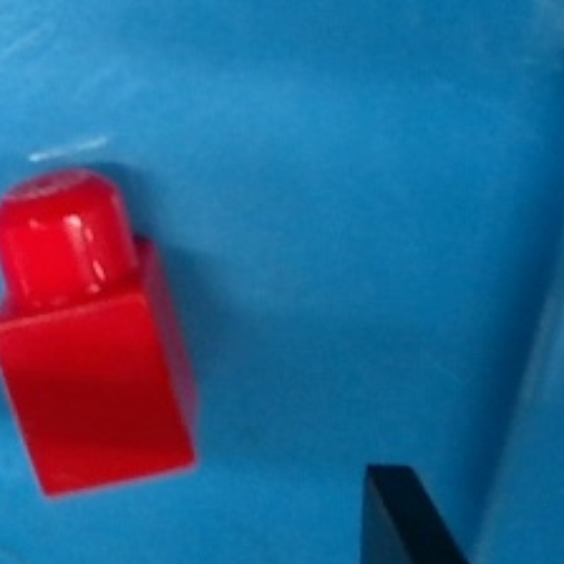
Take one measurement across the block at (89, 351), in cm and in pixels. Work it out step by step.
Real span ≈ 6.2 cm
Edge pixels: (39, 178), (127, 482)
Span in pixels = √((127 - 39)² + (482 - 178)²) = 316 px
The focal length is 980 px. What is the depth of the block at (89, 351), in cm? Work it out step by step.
Distance from the camera = focal length · real span / span in pixels = 980 · 6.2 / 316 = 19.2 cm
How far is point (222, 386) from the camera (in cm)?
21.6
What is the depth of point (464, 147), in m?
0.200
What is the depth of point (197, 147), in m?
0.203
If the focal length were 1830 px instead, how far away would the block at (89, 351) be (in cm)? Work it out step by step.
Distance from the camera = focal length · real span / span in pixels = 1830 · 6.2 / 316 = 35.9 cm
